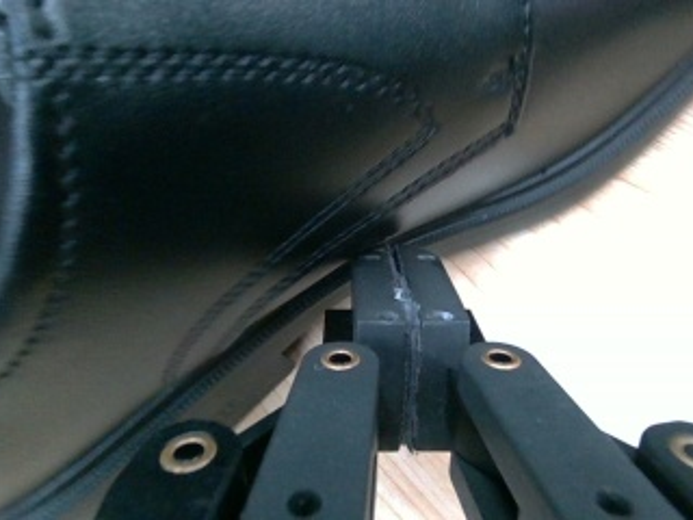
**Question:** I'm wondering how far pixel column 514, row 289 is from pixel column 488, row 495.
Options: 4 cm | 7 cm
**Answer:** 7 cm

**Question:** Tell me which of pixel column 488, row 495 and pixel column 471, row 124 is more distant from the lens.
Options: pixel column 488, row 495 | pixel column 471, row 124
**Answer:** pixel column 471, row 124

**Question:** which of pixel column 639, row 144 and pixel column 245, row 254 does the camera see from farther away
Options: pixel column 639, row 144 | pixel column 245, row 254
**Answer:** pixel column 639, row 144

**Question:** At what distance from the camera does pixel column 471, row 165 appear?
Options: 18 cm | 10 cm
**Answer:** 10 cm

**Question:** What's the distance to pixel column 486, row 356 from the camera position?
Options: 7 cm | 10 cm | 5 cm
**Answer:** 7 cm

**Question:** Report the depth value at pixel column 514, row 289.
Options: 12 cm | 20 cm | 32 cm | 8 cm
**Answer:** 12 cm

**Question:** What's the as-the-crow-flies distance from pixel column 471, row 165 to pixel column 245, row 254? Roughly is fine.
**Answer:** 6 cm

